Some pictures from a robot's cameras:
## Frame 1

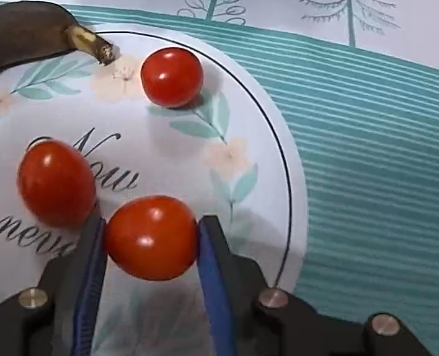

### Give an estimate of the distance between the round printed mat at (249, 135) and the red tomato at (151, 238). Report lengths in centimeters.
about 7.6 cm

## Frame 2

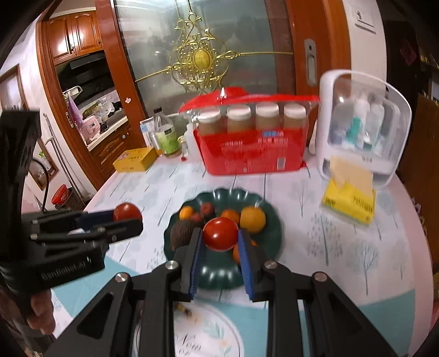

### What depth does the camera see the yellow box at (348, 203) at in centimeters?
about 27.6 cm

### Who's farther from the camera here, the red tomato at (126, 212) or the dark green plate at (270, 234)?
the dark green plate

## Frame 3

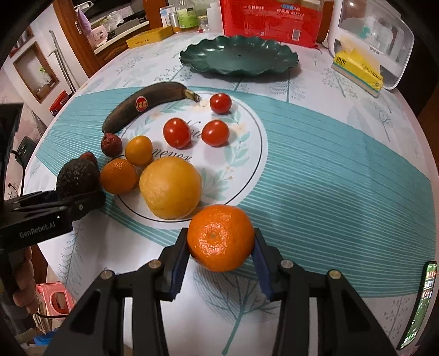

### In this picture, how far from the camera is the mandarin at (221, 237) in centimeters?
about 9.7 cm

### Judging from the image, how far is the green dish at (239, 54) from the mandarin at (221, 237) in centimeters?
about 35.6 cm

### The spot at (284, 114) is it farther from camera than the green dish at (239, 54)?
nope

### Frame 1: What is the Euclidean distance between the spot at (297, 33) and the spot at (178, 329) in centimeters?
about 15.4 cm

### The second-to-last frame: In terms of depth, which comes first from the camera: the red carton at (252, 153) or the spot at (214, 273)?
the spot at (214, 273)

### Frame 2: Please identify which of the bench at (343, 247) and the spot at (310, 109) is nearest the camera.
the bench at (343, 247)

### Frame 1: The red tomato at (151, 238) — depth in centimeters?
about 10.8 cm

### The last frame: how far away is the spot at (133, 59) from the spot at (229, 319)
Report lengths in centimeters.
about 64.6 cm

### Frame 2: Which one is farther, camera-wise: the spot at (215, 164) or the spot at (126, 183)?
the spot at (126, 183)

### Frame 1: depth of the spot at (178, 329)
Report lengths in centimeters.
about 13.6 cm

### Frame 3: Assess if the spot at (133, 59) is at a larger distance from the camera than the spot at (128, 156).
yep

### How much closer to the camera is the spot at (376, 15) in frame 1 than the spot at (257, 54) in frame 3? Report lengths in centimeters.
7.2 cm

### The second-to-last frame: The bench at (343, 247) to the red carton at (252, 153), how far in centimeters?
about 30.6 cm

